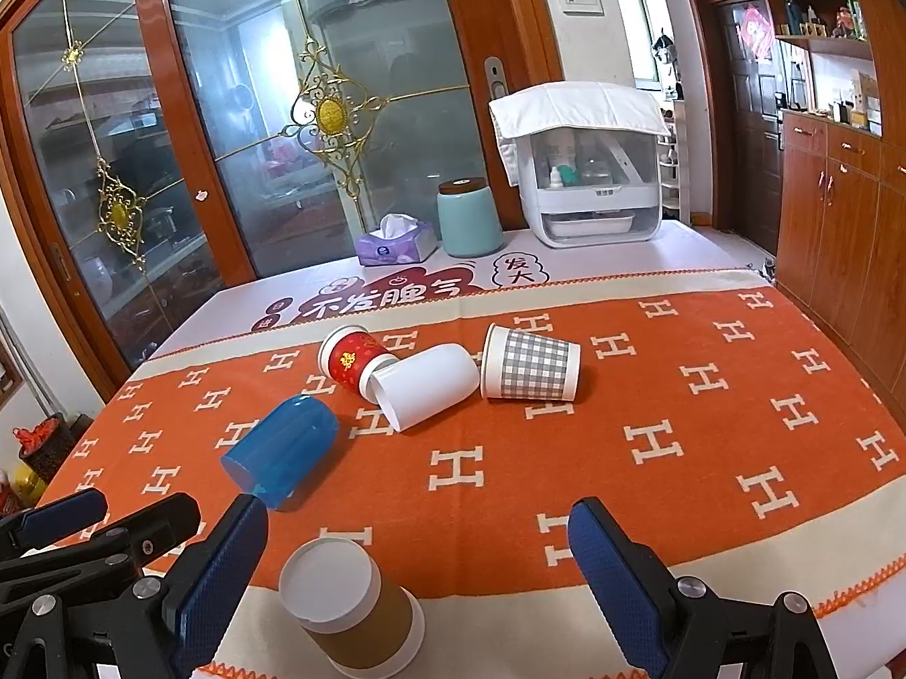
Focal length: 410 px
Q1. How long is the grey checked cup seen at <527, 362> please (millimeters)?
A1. 89 millimeters

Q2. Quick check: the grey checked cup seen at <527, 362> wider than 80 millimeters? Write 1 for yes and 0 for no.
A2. 0

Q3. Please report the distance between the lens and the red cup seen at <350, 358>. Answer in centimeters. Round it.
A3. 43 centimeters

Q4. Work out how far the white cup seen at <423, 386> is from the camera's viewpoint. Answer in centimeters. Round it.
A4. 38 centimeters

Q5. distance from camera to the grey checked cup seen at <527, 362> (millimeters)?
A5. 357 millimeters

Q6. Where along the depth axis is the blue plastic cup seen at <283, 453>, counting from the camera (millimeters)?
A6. 344 millimeters

